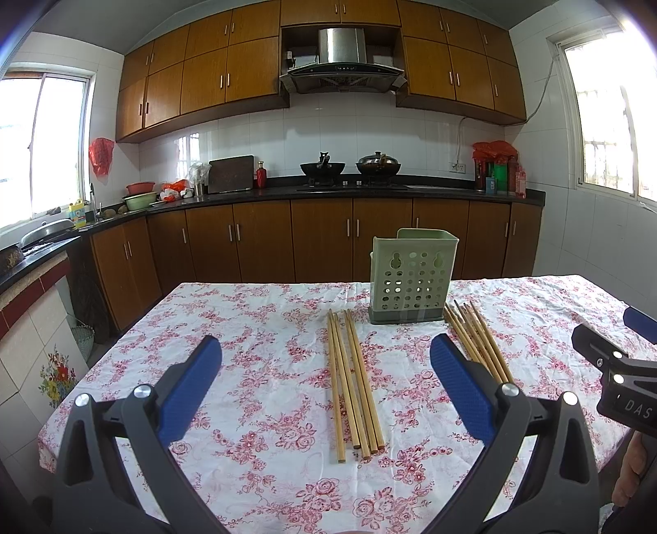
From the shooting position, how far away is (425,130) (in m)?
1.78

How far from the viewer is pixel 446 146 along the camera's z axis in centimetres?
181.6

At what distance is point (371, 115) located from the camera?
1.77m

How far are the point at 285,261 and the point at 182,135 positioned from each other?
1.63 meters

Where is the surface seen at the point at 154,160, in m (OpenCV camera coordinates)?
(-1.712, -1.062, 1.901)

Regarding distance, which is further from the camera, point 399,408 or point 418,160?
point 418,160

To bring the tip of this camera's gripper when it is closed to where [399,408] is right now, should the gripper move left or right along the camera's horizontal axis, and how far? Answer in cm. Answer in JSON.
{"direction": "right", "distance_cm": 7.8}

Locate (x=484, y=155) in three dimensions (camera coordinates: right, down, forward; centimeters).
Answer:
(132.0, -94.7, 165.8)

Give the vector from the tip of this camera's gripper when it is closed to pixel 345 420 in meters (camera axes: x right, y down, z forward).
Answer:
(0.020, 0.121, 0.095)

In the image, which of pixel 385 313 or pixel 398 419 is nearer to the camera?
pixel 398 419

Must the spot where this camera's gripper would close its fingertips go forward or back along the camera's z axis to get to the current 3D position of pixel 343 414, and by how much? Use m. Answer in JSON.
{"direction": "forward", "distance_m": 0.102}

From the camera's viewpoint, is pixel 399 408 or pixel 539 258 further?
pixel 539 258

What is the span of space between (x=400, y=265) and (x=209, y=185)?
2.04 m

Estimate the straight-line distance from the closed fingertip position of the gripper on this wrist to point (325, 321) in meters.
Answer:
0.28

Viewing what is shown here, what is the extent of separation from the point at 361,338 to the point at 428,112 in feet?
7.01

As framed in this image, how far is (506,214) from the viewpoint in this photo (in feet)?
4.73

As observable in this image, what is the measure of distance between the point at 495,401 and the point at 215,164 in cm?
227.1

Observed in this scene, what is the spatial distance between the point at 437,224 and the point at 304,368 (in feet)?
4.82

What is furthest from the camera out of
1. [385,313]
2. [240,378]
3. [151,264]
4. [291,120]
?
[291,120]

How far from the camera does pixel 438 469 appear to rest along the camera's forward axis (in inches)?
6.11

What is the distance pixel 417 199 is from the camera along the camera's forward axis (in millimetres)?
1453

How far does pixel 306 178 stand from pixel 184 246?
3.536 ft

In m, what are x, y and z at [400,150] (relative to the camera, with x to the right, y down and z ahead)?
(0.608, -0.964, 1.859)

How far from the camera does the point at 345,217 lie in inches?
59.38

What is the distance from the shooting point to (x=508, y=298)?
445mm

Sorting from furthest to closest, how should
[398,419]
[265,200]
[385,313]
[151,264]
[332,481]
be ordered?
[151,264], [265,200], [385,313], [398,419], [332,481]

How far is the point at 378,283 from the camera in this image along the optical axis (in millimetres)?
372
